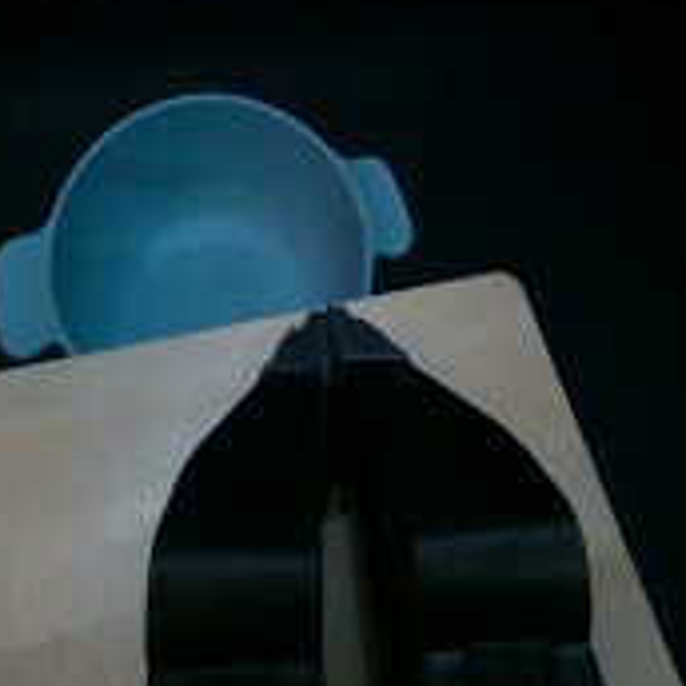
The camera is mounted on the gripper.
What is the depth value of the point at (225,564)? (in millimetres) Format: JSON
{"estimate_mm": 71}

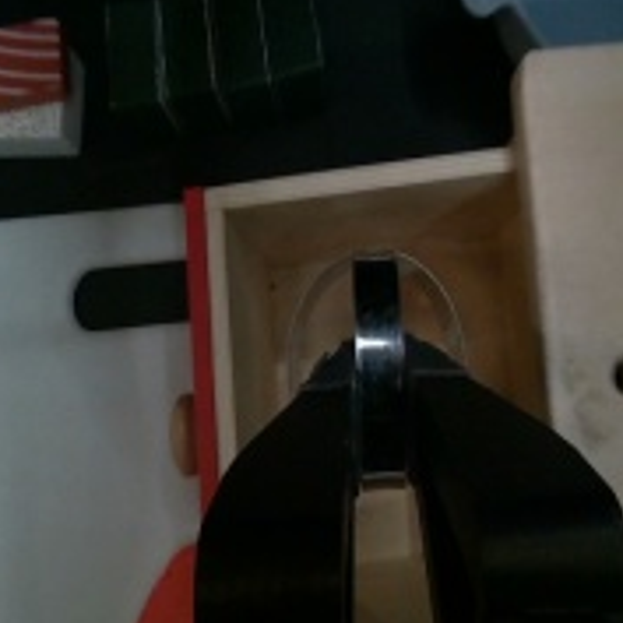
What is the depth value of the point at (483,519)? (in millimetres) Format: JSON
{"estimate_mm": 72}

